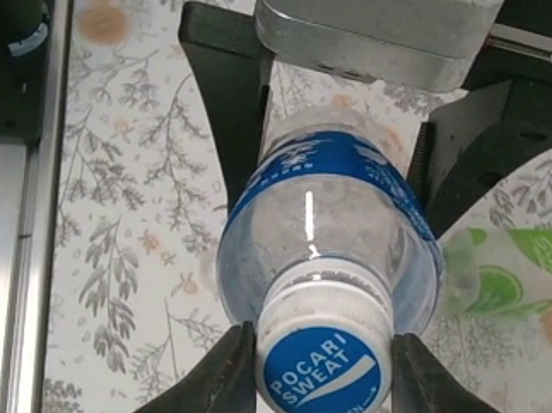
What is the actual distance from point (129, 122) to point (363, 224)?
380mm

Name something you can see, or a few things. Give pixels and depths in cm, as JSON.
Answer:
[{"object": "white bottle cap", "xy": [325, 350], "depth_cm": 13.3}, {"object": "green-tinted bottle", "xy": [520, 272], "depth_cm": 45.4}]

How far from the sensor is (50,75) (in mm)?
525

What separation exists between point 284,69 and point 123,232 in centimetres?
20.1

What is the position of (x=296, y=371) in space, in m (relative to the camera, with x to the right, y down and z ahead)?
(0.004, 0.034, 0.135)

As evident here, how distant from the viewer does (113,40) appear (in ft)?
1.81

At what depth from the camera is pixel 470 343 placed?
484 mm

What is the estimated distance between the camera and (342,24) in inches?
4.81

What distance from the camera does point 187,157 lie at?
51.4 cm

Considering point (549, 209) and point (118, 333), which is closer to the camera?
point (118, 333)

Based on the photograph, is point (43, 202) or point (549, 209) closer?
point (43, 202)

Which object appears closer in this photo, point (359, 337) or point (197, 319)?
point (359, 337)

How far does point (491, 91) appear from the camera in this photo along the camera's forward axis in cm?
19.1

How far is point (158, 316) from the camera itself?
1.475 feet

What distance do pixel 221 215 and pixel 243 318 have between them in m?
0.32

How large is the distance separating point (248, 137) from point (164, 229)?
10.90 inches

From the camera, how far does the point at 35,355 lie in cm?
42.3

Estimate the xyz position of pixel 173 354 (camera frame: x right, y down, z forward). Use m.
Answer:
(-0.066, 0.097, 0.439)
